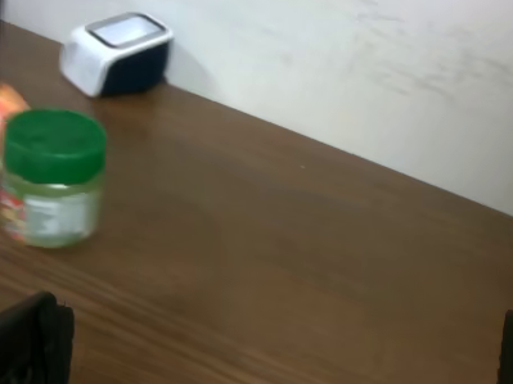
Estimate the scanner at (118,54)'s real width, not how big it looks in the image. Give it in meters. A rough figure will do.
Just about 0.11 m.
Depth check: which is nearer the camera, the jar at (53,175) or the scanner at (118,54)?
I'd say the jar.
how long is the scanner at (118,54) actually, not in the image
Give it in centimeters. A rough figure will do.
15 cm or so.
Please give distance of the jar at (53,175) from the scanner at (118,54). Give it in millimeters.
About 281 mm, straight-line.
